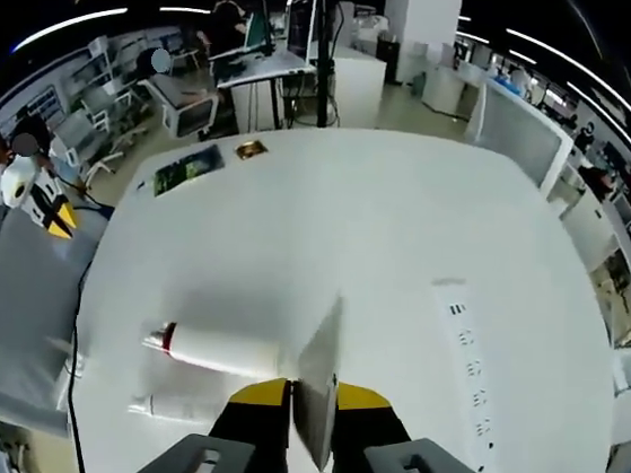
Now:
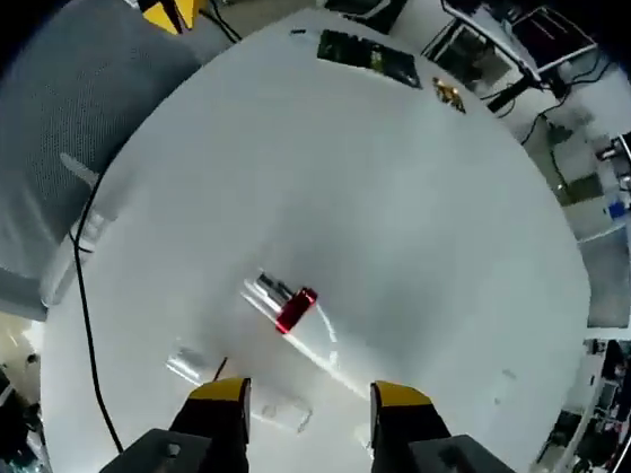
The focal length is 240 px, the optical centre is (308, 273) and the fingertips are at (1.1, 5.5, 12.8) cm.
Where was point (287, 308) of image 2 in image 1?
[164, 340]
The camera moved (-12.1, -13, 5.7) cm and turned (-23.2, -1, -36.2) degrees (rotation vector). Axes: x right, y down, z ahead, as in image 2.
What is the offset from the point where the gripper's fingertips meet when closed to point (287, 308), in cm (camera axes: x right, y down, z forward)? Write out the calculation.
In image 1: (164, 340)
Lens distortion: significant, but it mostly cancels in the depth
Without the rotation = (164, 340) rotated by (23.2, 1, 36.2) degrees = (181, 147)
Shift in y = 147 - 308 = -161 px
Pixels from centre = 147 - 273 = -126 px
Depth = (focal length × move down - pixels from centre × move ahead) / shift = (240 × (-13) - (-126) × 5.7) / (-161) = (-3120 - (-718.2)) / (-161) = -2401.8 / (-161) = 14.9 cm
Right of the camera = (x - centre x) × depth / focal length = (287 - 308) × 14.9 / 240 = -1.3 cm
Down from the camera = (y - centre y) × depth / focal length = (308 - 273) × 14.9 / 240 = 2.2 cm
Offset = (right, down, depth) - fingertips = (-1.3, 2.2, 14.9) - (1.1, 5.5, 12.8) = (-2.4, -3.3, 2.1) cm
If I closed now, would that point be between the fingertips? no
